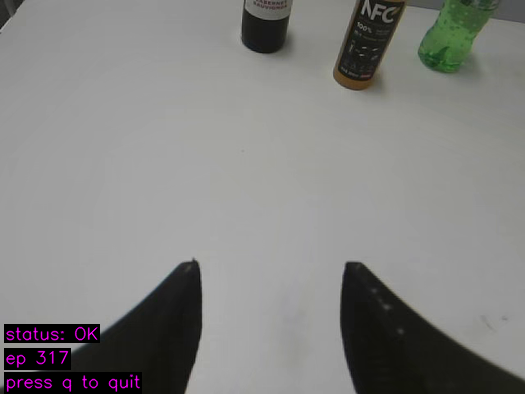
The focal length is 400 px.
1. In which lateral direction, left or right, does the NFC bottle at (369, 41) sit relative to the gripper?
right
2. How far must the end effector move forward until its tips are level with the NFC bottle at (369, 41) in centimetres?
38.7cm
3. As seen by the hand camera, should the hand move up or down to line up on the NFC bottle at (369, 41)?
up
